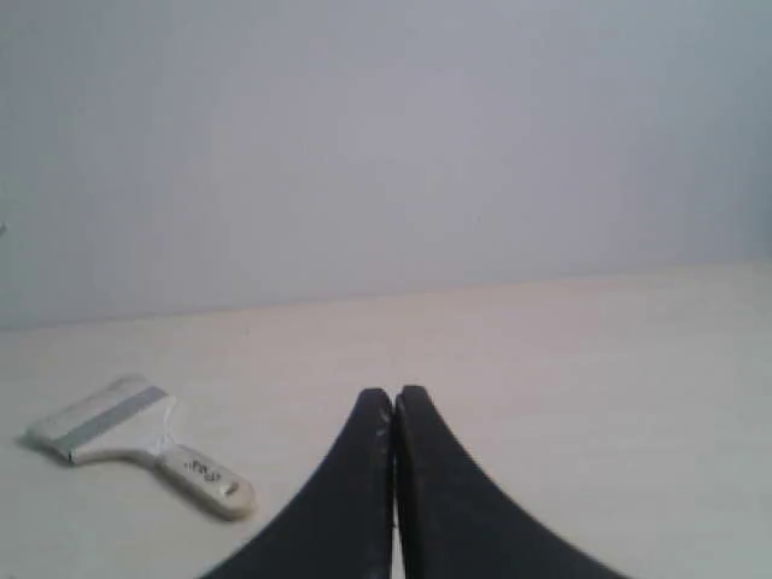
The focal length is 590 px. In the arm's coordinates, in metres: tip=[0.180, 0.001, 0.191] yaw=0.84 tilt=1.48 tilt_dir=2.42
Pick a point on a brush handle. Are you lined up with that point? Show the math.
Brush handle: pixel (226, 493)
Spot straight below the gripper: below the image
Gap right in the image ≈ -0.129 m
Gap up in the image ≈ 0.225 m
Image right, in the arm's axes = (cos(yaw), sin(yaw)) = (cos(0.84), sin(0.84)) = (0.667, 0.745)
Image up, in the arm's axes = (-sin(yaw), cos(yaw)) = (-0.745, 0.667)
Move = gap right · image right + gap up · image up = -0.129 · (0.667, 0.745) + 0.225 · (-0.745, 0.667) = (-0.254, 0.054) m
Goal = tip + move = (0.180, 0.001) + (-0.254, 0.054) = (-0.074, 0.055) m
Distance to move = √((-0.254)² + 0.054²) = 0.260 m
Lined up (within 0.02 m)? 0.260 ≥ 0.02, so no
